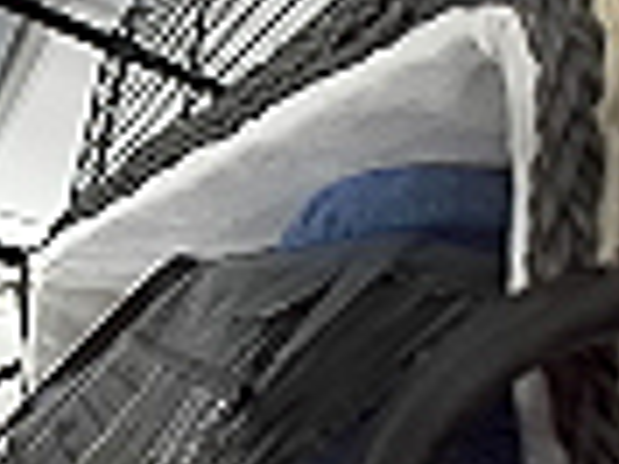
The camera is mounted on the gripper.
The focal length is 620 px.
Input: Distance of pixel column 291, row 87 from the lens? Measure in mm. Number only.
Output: 189
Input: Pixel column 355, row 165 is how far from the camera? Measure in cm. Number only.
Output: 21.9
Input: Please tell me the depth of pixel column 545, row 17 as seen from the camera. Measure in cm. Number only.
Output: 11.8
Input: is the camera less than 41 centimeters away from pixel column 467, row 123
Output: yep
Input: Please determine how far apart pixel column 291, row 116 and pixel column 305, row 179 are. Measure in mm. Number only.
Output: 42
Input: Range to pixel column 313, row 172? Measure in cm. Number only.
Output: 22.7
